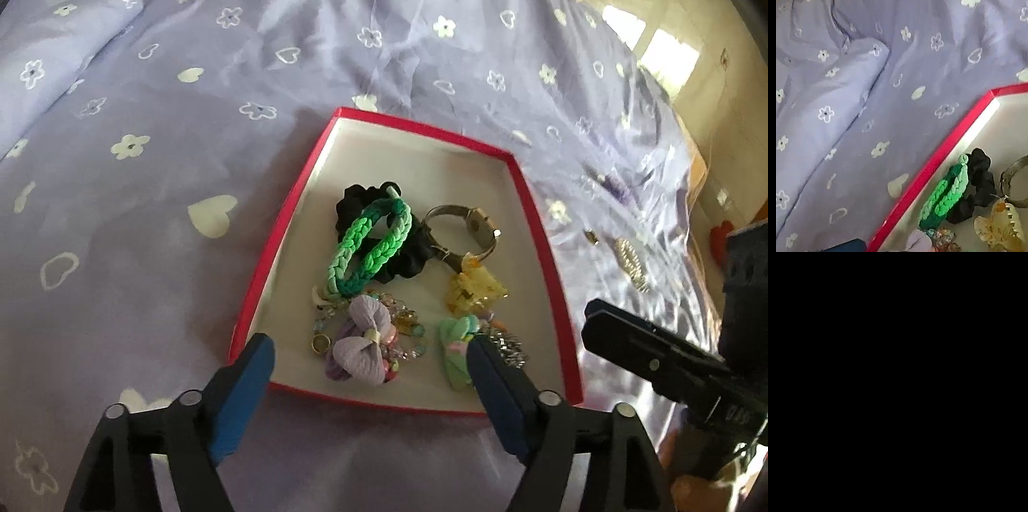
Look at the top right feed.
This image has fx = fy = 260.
| estimated depth of the pillow at (x=786, y=99) | 79 cm |
| measured depth of pixel (x=1017, y=33) | 43 cm |
| pixel (x=829, y=138)-pixel (x=974, y=183) closer to camera | pixel (x=974, y=183) |
